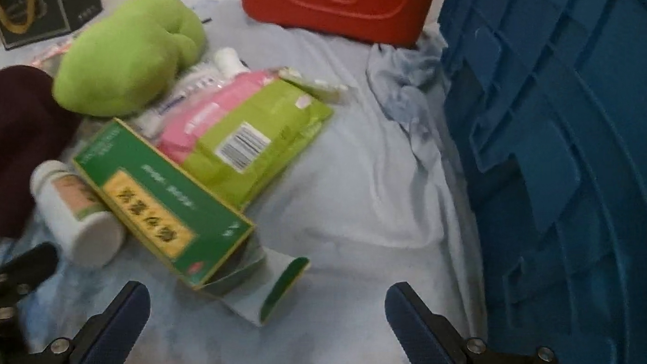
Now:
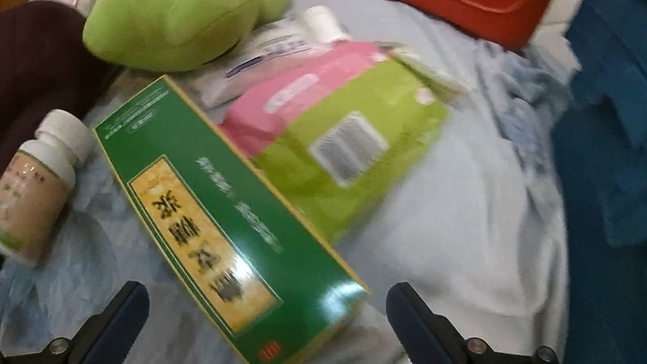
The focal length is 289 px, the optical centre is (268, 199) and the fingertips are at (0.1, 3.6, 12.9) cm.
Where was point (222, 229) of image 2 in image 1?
[162, 203]
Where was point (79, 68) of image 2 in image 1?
[54, 118]
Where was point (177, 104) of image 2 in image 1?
[128, 136]
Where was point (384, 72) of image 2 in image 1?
[269, 91]
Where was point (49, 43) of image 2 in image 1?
[28, 101]
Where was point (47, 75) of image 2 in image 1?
[30, 125]
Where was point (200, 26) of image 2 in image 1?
[136, 80]
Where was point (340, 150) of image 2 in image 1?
[236, 149]
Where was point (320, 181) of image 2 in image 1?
[225, 171]
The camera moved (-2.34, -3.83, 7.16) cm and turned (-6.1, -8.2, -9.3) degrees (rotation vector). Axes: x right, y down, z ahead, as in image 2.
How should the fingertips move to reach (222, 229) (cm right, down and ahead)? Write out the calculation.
Match in image 1: (162, 203)
Lens distortion: small
Corrected for the turn = (162, 203) rotated by (6.1, 8.2, 9.3) degrees = (209, 159)
Shift in y = 159 - 229 = -70 px
Pixels from centre = 159 - 199 = -40 px
Depth = (focal length * move down - pixels from centre * move ahead) / shift = (289 * (-3.83) - (-40) * 7.16) / (-70) = (-1106.87 - (-286.4)) / (-70) = -820.47 / (-70) = 11.7 cm
Right of the camera = (x - centre x) * depth / focal length = (222 - 268) * 11.7 / 289 = -1.9 cm
Down from the camera = (y - centre y) * depth / focal length = (229 - 199) * 11.7 / 289 = 1.2 cm
Offset = (right, down, depth) - fingertips = (-1.9, 1.2, 11.7) - (0.1, 3.6, 12.9) = (-2.0, -2.4, -1.2) cm
Between the fingers? no
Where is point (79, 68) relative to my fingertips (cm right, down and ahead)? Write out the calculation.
Match in image 1: (54, 118)
Lens distortion: too large to triangulate
Estimated depth ≈ 17.5 cm
Right of the camera ≈ -14.9 cm
Down from the camera ≈ -10.3 cm
Offset = (right, down, depth) - fingertips = (-14.9, -10.3, 17.5) - (0.1, 3.6, 12.9) = (-15.0, -13.9, 4.6) cm
Between the fingers? no
